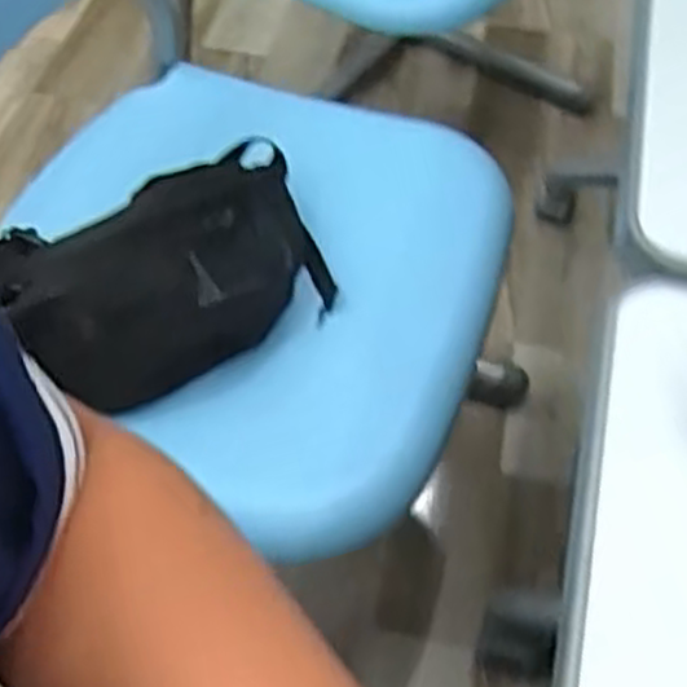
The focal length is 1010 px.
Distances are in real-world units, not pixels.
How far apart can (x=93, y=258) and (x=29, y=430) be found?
35.5 cm

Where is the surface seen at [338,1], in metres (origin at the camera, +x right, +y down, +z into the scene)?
(-0.005, -0.337, 0.959)

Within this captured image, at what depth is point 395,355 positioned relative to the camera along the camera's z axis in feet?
2.375

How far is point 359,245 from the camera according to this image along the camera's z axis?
0.766 m

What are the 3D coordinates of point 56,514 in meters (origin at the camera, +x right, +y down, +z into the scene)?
(-0.081, 0.047, 0.292)

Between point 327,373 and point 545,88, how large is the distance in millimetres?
738

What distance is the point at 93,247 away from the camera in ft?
2.068

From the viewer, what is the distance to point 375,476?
0.675 meters

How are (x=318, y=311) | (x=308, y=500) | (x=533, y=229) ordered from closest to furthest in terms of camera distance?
(x=308, y=500) → (x=318, y=311) → (x=533, y=229)

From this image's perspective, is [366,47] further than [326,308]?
Yes

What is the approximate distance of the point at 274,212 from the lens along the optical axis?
0.733m

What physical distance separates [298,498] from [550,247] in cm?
63.8

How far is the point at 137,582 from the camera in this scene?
308mm

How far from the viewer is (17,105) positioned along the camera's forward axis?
4.370 feet

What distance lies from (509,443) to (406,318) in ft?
1.206

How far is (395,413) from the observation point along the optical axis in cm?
70.0

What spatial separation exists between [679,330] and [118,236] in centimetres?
36.4

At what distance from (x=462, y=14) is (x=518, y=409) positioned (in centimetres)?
41.3

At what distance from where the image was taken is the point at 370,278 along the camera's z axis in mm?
756

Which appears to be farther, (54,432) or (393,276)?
(393,276)

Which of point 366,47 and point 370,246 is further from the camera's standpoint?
point 366,47

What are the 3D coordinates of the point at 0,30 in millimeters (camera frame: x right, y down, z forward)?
(-248, -226, 708)

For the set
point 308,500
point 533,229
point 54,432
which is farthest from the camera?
point 533,229
